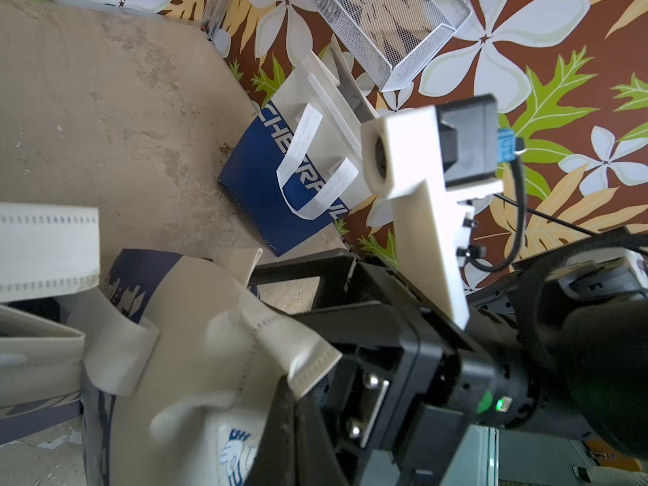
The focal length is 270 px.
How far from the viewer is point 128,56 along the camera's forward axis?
0.472 meters

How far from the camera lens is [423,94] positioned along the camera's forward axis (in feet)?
1.801

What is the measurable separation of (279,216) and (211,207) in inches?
4.97

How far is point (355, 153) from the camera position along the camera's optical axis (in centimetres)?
36.8

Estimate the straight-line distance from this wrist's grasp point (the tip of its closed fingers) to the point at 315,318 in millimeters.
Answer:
24

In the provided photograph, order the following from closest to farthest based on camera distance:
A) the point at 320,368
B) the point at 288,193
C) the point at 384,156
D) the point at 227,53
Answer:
the point at 320,368
the point at 384,156
the point at 288,193
the point at 227,53

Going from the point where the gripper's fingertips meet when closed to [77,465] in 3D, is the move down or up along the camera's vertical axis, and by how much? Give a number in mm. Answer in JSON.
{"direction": "down", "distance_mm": 157}

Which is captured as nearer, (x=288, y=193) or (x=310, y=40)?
(x=288, y=193)

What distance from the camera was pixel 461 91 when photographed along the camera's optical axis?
20.45 inches

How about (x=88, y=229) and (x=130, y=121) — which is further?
(x=130, y=121)

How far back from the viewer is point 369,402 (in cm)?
10.2

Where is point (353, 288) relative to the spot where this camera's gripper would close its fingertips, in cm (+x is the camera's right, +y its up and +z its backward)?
(2.6, 2.5, -6.5)

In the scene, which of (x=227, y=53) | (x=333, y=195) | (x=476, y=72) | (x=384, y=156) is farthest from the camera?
(x=227, y=53)

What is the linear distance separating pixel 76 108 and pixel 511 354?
1.869ft

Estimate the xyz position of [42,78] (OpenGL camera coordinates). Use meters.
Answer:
(-0.412, 0.225, -0.354)

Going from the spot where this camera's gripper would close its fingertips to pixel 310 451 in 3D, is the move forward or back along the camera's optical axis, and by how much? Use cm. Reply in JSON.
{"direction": "back", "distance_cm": 3.1}

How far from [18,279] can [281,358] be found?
3.62 inches

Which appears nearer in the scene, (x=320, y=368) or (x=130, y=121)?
(x=320, y=368)

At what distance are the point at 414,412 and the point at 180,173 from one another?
480 millimetres

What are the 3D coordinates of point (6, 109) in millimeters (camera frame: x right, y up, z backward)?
(-414, 163, -310)

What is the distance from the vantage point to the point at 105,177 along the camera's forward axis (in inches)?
14.32

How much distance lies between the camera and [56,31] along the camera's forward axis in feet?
1.294

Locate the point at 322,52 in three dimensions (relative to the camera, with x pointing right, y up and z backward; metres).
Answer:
(-0.007, 0.400, -0.608)

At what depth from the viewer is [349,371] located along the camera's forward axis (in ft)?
0.346

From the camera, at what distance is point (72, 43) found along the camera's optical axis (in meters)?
0.406

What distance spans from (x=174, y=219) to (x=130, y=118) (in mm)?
184

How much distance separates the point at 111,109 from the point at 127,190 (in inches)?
5.69
